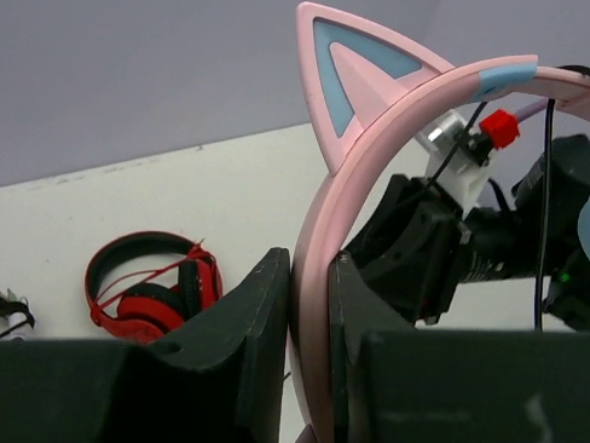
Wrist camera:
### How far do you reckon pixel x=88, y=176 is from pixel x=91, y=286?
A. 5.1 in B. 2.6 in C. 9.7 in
C

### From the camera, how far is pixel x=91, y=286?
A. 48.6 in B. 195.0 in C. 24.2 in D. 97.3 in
C

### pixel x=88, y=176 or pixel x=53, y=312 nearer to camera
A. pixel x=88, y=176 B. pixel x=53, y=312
B

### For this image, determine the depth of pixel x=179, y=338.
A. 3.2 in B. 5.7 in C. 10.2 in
A

